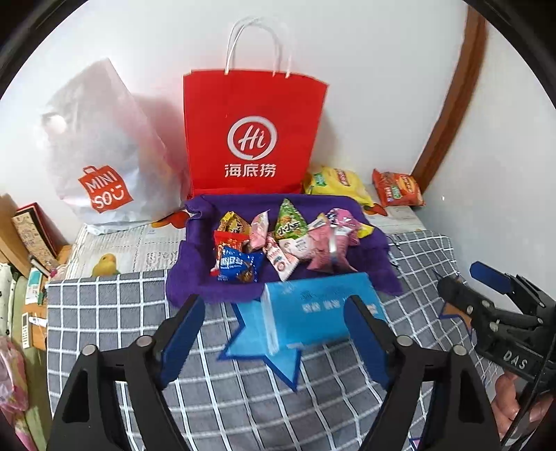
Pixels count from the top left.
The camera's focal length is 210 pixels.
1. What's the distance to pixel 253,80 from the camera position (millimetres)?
~252 mm
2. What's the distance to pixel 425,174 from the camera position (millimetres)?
~558 mm
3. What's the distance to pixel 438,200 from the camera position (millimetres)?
~544 mm
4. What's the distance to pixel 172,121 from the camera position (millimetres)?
~347 mm
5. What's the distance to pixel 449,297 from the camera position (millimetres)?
~120 mm
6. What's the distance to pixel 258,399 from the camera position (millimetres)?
~212 mm
